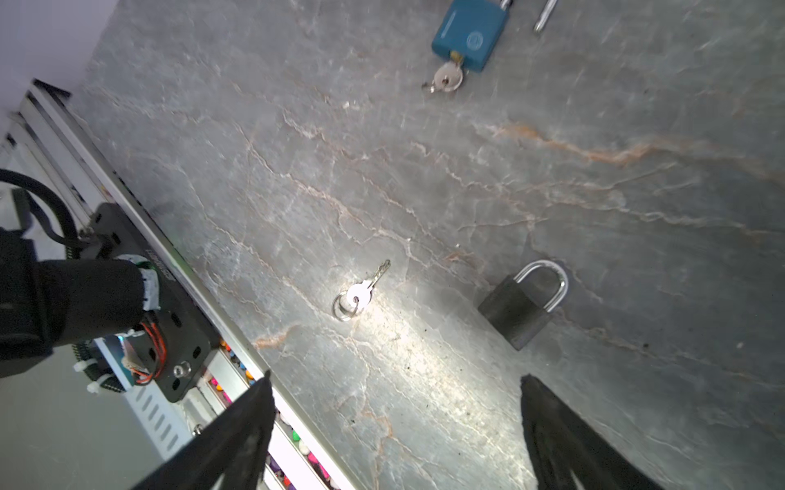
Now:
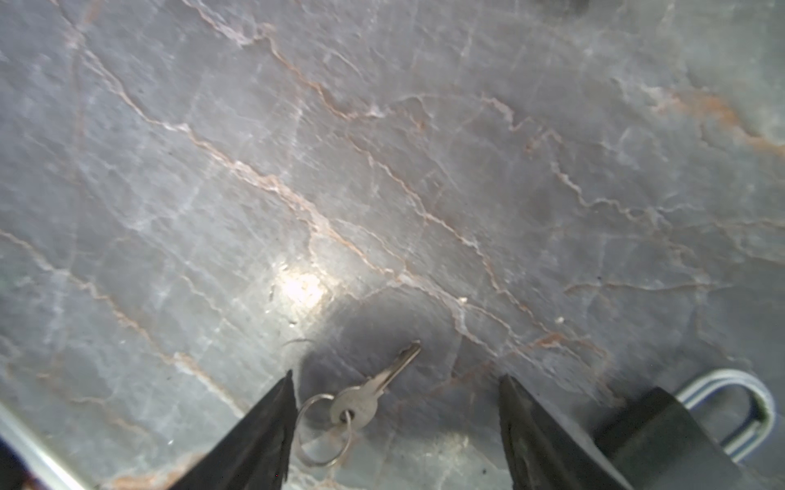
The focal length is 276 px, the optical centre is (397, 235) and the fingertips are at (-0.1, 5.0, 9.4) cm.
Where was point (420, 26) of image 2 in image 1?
[382, 117]
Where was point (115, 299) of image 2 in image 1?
[260, 253]
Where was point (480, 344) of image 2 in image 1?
[418, 261]
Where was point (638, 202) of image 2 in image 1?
[491, 181]
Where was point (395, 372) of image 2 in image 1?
[377, 277]
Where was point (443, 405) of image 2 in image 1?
[402, 294]
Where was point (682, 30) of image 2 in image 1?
[503, 97]
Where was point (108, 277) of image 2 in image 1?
[257, 243]
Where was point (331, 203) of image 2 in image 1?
[347, 200]
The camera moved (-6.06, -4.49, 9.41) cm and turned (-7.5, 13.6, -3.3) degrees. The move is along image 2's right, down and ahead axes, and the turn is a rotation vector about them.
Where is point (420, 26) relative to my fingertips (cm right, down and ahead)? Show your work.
Same point in image 1: (382, 117)
Lens distortion: small
Corrected for the turn = (382, 117) rotated by (7.5, -13.6, 3.3) degrees = (319, 62)
Parallax in x = 319 - 420 = -101 px
Pixels from centre = 319 - 397 = -78 px
Depth = (focal length * move right - pixels from centre * move ahead) / parallax = (276 * (-6.06) - (-78) * 9.41) / (-101) = (-1672.56 - (-733.98)) / (-101) = -938.58 / (-101) = 9.3 cm
Right of the camera ≈ 0.8 cm
Down from the camera ≈ -6.6 cm
Offset = (right, down, depth) - fingertips = (0.8, -6.6, 9.3) - (-0.1, 5.0, 9.4) = (0.9, -11.6, -0.1) cm
If I closed now, would that point be between the fingertips? no
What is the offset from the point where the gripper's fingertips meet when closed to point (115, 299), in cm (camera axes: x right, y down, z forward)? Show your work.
Same point in image 1: (260, 253)
Lens distortion: small
Corrected for the turn = (260, 253) rotated by (7.5, -13.6, 3.3) degrees = (165, 205)
Parallax in y = 205 - 299 = -94 px
Pixels from centre = 205 - 235 = -30 px
Depth = (focal length * move down - pixels from centre * move ahead) / parallax = (276 * (-4.49) - (-30) * 9.41) / (-94) = (-1239.24 - (-282.3)) / (-94) = -956.94 / (-94) = 10.2 cm
Right of the camera ≈ -10.5 cm
Down from the camera ≈ 2.2 cm
Offset = (right, down, depth) - fingertips = (-10.5, 2.2, 10.2) - (-0.1, 5.0, 9.4) = (-10.4, -2.8, 0.8) cm
If I closed now, would that point be between the fingertips? no
